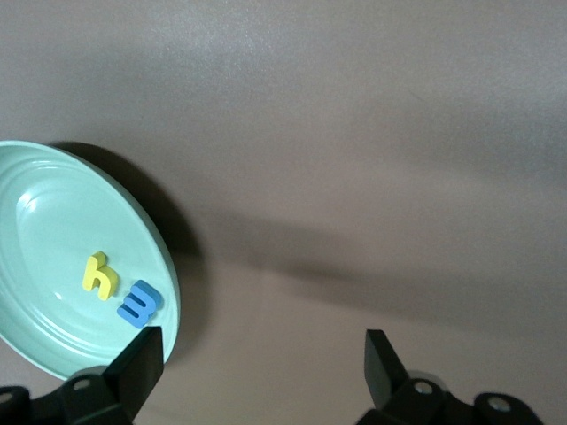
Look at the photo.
[INFO] the plate located at column 66, row 212 lateral side relative to the gripper: left
[INFO] the plate located at column 66, row 212 vertical displacement from fingertip boresight, wrist camera: up by 57 millimeters
[INFO] remaining TCP advance to the plate located at column 66, row 212: 94 millimeters
